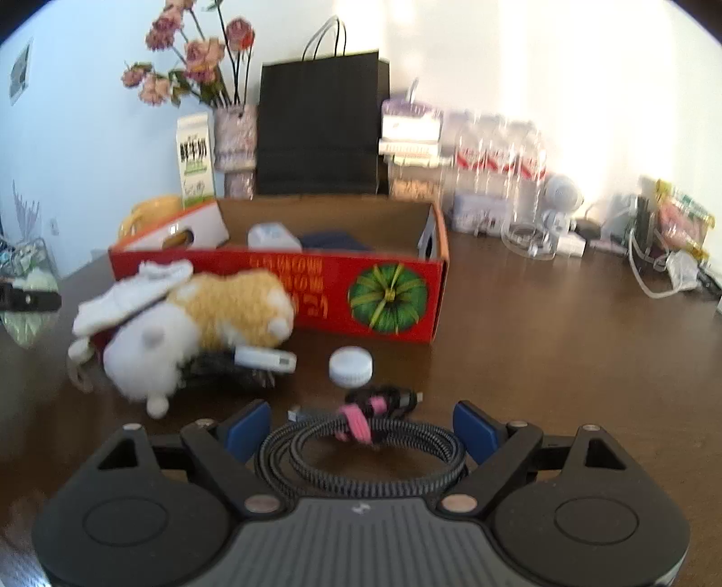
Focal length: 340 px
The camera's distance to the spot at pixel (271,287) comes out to 21.5 cm.
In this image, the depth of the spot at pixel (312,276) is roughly 24.6 cm.
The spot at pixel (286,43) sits 54.3 cm from the camera.
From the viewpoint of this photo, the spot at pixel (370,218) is 43.8 cm away.
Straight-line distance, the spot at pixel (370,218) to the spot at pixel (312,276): 22.5 cm.
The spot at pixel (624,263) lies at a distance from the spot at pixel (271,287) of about 62.9 cm.
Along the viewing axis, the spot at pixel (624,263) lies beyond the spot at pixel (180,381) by 30.6 cm.
